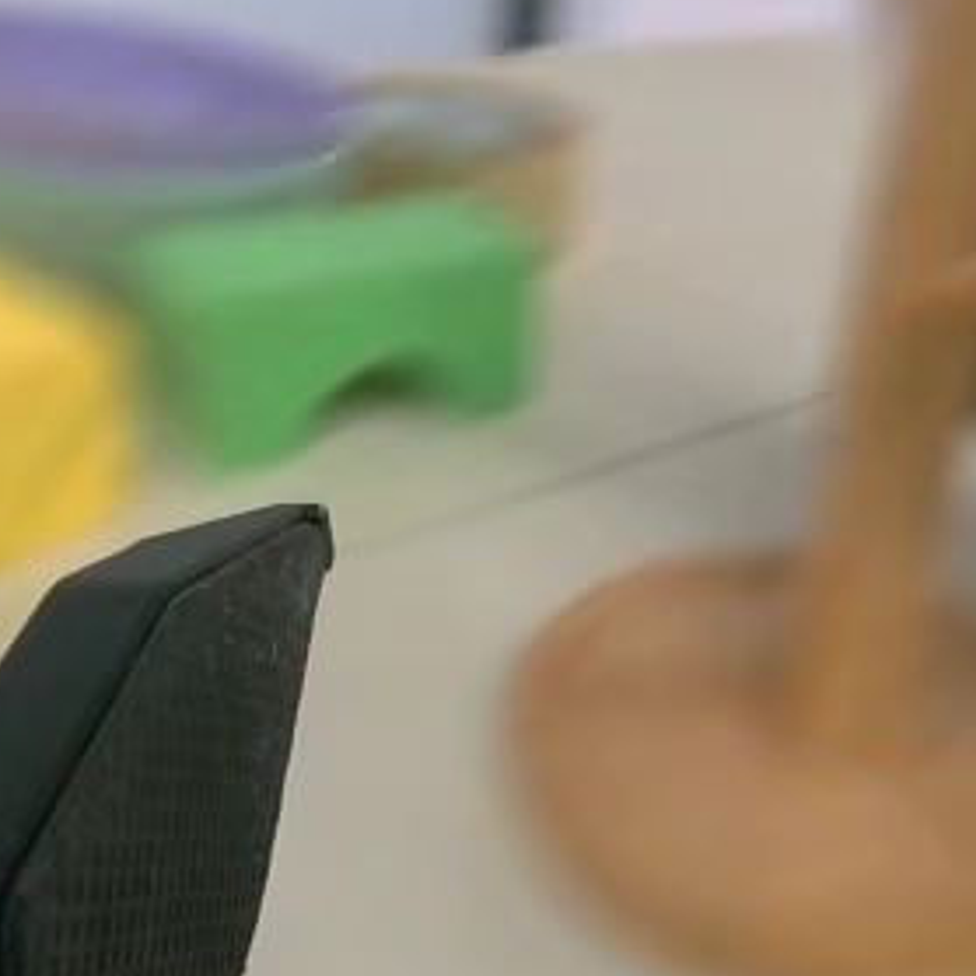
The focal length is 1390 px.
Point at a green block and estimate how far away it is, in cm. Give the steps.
Position in the image: (271, 309)
Edges: (156, 359), (535, 275)
Apparent size = √((535 − 156)² + (359 − 275)²) = 388 px
Real size ≈ 10.4 cm
Depth = focal length × real size ÷ apparent size = 1390 × 10.4 ÷ 388 = 37.3 cm
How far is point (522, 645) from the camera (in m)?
0.311
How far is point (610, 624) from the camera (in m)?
0.300
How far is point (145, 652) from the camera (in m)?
0.071
